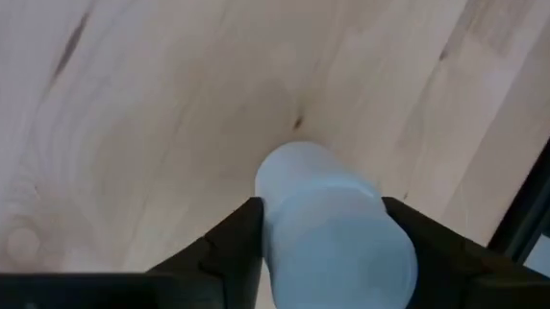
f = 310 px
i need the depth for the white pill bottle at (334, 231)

In camera coordinates, the white pill bottle at (334, 231) has a depth of 6.9 cm.

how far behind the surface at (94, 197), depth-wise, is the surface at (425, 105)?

Measured from the camera, the surface at (425, 105) sits behind the surface at (94, 197) by 2.6 cm.

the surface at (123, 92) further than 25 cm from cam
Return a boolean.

False

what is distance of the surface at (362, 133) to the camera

The depth of the surface at (362, 133) is 14.5 cm.

